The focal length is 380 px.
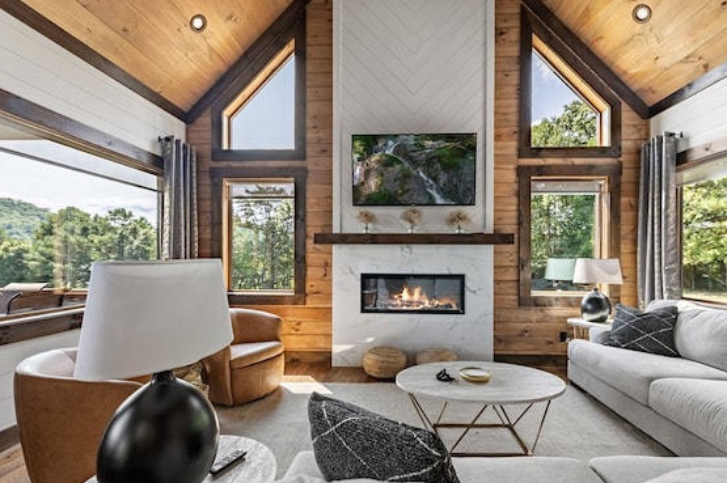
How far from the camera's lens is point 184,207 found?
437 centimetres

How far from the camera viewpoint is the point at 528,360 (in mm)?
4362

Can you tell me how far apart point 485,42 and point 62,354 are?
4.66 meters

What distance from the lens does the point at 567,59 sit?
4452 millimetres

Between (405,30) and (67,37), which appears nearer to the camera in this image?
(67,37)

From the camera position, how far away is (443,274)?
4244mm

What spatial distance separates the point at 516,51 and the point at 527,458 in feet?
14.8

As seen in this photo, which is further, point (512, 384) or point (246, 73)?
point (246, 73)

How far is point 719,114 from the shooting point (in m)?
3.46

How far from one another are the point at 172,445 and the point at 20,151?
2902 millimetres

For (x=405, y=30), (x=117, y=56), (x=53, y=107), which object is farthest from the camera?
(x=405, y=30)

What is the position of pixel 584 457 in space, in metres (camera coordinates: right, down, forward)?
(1.37, 1.34, 2.29)

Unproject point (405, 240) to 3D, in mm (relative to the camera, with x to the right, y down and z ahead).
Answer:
(469, -11, 4220)

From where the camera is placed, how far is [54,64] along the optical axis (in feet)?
9.93

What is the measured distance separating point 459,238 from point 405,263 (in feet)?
2.13

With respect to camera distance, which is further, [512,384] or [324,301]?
[324,301]

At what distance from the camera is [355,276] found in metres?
4.32

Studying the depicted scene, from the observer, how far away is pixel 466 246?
4.23 metres

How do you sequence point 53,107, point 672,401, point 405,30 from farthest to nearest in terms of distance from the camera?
point 405,30
point 53,107
point 672,401

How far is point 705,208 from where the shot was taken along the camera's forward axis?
12.0 feet

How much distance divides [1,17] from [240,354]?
9.14ft

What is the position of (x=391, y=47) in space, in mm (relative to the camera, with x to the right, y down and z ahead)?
(319, -2186, 4394)

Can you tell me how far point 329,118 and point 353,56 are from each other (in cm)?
72
